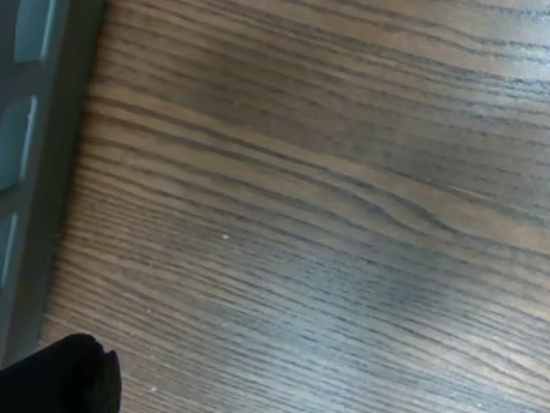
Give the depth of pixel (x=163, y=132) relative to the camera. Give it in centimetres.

around 21.0 cm

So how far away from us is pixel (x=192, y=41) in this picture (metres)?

around 0.196 m

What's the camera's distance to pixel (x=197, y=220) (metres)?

around 0.217 m

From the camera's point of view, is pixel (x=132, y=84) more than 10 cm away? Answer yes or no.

yes

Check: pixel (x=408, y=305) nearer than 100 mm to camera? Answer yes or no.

no

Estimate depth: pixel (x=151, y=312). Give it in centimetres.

around 23.6 cm

